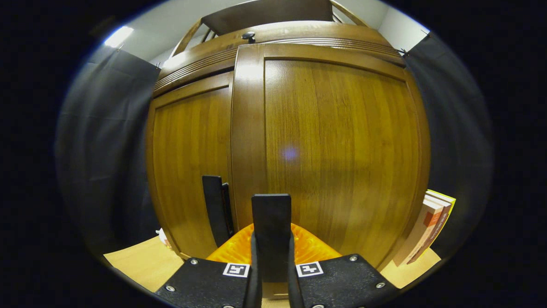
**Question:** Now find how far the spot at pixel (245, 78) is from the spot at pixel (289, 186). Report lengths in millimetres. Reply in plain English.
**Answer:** Between the spot at pixel (289, 186) and the spot at pixel (245, 78), the distance is 153 mm.

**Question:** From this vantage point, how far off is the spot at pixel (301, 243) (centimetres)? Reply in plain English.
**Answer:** The estimated depth of the spot at pixel (301, 243) from the camera is 9.8 cm.

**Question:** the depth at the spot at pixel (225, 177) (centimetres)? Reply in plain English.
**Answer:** From where the picture was taken, the spot at pixel (225, 177) is about 23.3 cm away.

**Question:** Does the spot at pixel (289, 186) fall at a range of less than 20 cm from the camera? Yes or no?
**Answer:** Yes

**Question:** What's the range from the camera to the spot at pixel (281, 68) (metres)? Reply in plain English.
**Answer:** Seen from the camera, the spot at pixel (281, 68) lies at a depth of 0.155 m.

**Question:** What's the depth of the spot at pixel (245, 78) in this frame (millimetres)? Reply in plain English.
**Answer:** The estimated depth of the spot at pixel (245, 78) from the camera is 158 mm.

